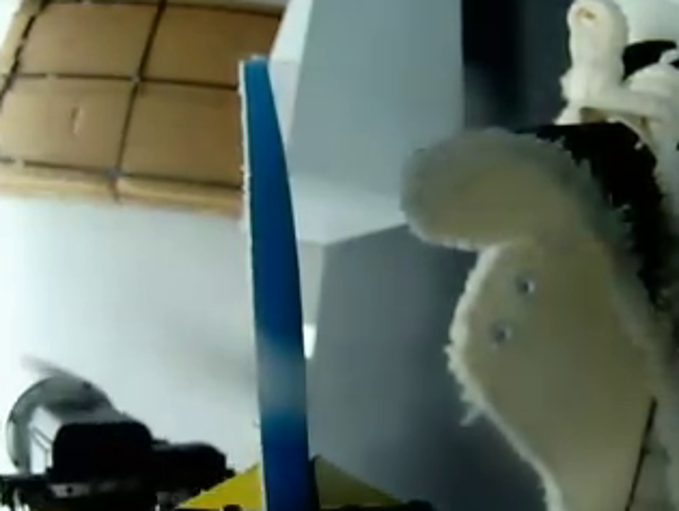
the insole at pixel (276, 417) camera range: 8 centimetres.
farther-by the surface at (89, 229) vs the surface at (315, 389): 71 centimetres.
spatial distance the surface at (315, 389) to the insole at pixel (276, 417): 61 centimetres.
distance from camera to the surface at (214, 126): 141 centimetres.
distance camera to the surface at (281, 272): 9 centimetres.
the surface at (113, 126) z-depth: 134 centimetres.
the surface at (634, 31) distance from lens: 13 centimetres.
depth reading for the surface at (561, 52): 25 centimetres.
